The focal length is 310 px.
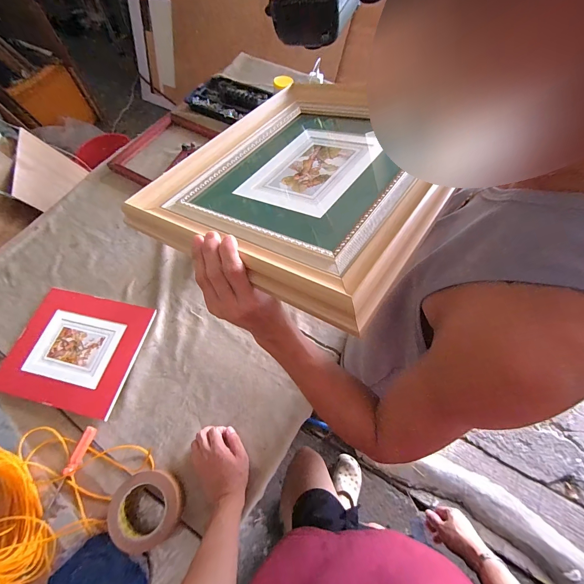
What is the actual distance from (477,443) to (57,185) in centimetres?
205.4

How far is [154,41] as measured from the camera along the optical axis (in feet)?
6.503

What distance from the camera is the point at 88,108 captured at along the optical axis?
6.713 ft

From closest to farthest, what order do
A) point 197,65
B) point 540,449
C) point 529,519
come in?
point 529,519
point 540,449
point 197,65

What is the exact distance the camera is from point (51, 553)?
0.545m

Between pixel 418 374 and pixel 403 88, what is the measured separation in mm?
416

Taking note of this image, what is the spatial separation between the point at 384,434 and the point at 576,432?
153.2cm

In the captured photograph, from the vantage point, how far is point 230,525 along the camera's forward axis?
1.597ft

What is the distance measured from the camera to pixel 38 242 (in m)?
0.833

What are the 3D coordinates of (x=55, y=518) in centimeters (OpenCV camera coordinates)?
(-42.3, 40.4, 56.1)

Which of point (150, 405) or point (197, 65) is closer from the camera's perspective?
point (150, 405)

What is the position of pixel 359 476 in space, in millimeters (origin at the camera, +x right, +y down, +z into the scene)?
(266, 727, 1247)

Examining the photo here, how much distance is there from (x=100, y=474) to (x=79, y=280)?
0.444 m

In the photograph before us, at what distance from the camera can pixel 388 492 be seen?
1.237 metres

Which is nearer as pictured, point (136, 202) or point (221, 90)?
point (136, 202)

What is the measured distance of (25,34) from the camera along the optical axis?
1705mm

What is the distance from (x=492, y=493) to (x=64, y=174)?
2.178m

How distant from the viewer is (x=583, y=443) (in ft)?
4.348

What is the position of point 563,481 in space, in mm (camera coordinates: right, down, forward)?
(1086, 761, 1278)

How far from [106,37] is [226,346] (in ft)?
8.173

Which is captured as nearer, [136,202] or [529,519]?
[136,202]

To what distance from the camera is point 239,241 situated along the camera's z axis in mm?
336

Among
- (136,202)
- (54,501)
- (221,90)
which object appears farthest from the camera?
(221,90)
